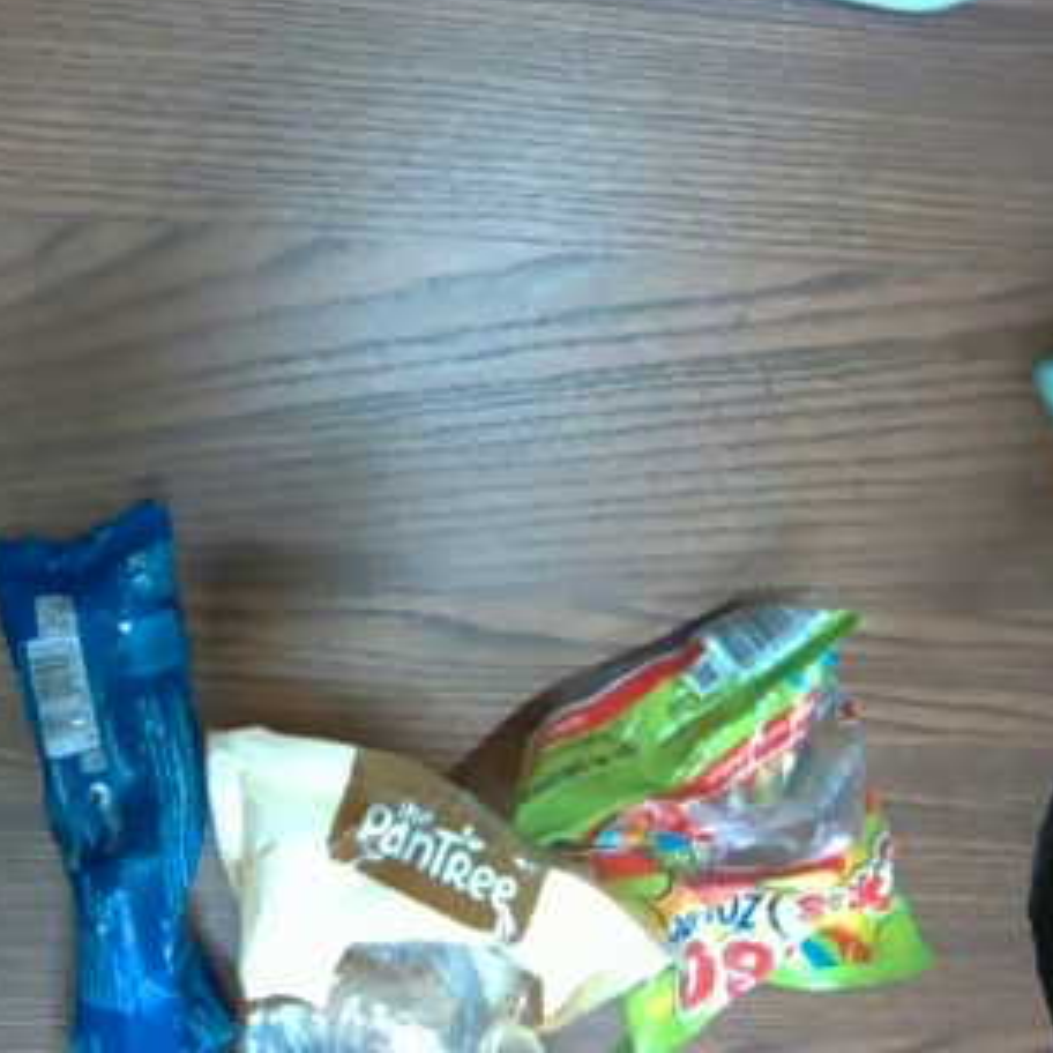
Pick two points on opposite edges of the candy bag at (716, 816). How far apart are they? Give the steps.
Actual span ≈ 11.9 cm
Edges: (662, 641), (767, 982)
Span in the image = sqrt((767 - 662)^2 + (982 - 641)^2) = 357 px
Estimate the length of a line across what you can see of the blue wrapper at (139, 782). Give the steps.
Actual span ≈ 4.7 cm
Edges: (47, 794), (202, 774)
Span in the image = sqrt((202 - 47)^2 + (794 - 774)^2) = 156 px
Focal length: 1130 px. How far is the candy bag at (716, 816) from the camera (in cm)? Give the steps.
Distance = focal length * actual span / span in the image = 1130 * 11.9 / 357 = 37.7 cm
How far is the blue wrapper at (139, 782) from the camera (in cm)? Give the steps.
Distance = focal length * actual span / span in the image = 1130 * 4.7 / 156 = 34.0 cm
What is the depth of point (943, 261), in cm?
40.0
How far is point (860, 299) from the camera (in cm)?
39.7
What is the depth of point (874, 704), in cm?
40.9
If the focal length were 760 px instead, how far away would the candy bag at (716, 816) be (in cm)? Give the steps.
Distance = focal length * actual span / span in the image = 760 * 11.9 / 357 = 25.3 cm
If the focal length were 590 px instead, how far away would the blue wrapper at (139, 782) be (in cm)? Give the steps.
Distance = focal length * actual span / span in the image = 590 * 4.7 / 156 = 17.8 cm
